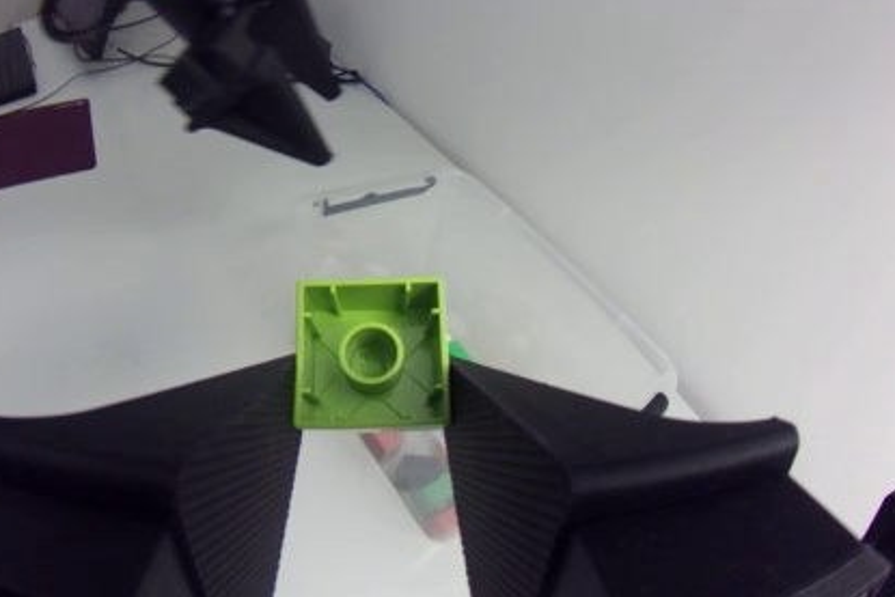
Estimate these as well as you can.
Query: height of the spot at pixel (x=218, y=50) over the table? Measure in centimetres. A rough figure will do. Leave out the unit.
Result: 32
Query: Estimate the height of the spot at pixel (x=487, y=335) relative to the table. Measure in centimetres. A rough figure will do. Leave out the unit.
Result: 7
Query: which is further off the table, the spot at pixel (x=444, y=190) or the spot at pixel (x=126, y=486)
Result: spot at pixel (x=126, y=486)
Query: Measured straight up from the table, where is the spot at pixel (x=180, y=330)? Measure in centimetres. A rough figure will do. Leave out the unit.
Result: 0
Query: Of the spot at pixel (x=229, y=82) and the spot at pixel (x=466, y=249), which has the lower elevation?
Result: spot at pixel (x=466, y=249)
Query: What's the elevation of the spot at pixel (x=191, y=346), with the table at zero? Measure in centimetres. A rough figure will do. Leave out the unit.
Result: 0
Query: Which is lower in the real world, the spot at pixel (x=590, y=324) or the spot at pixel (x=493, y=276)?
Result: spot at pixel (x=493, y=276)
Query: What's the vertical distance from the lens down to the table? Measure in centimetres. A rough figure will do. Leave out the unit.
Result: 40
